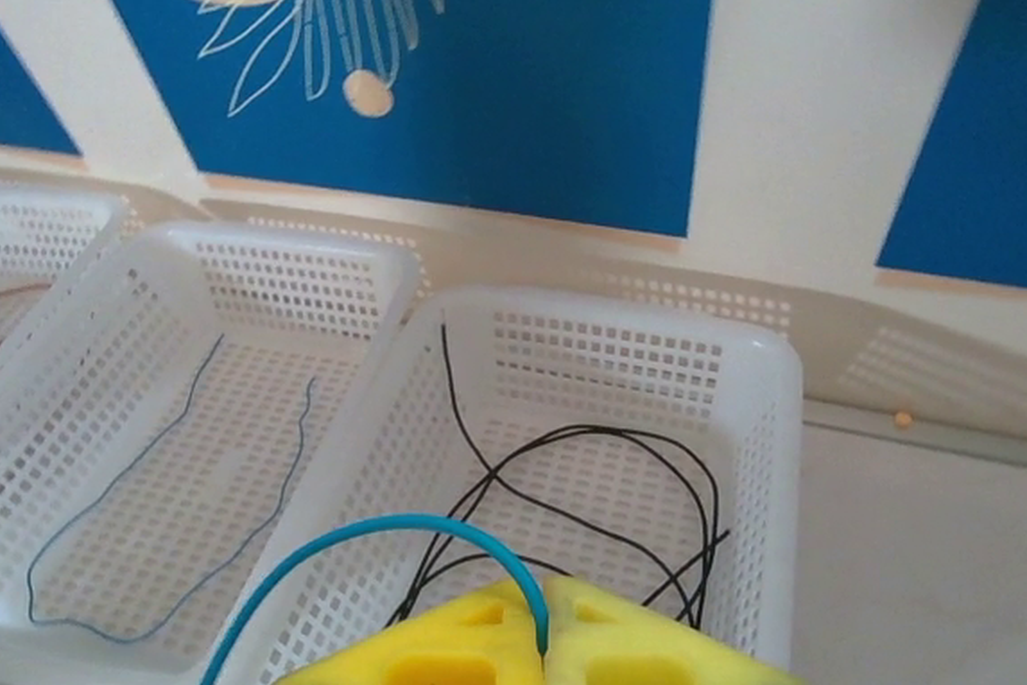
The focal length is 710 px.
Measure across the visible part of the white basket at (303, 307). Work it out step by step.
True size: about 21.5 cm
Edge pixels: (7, 359), (272, 510)
Size in pixels = sqrt((272 - 7)^2 + (510 - 359)^2) = 305 px
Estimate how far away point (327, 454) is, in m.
0.43
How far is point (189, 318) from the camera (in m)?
0.62
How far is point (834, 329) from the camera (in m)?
0.52
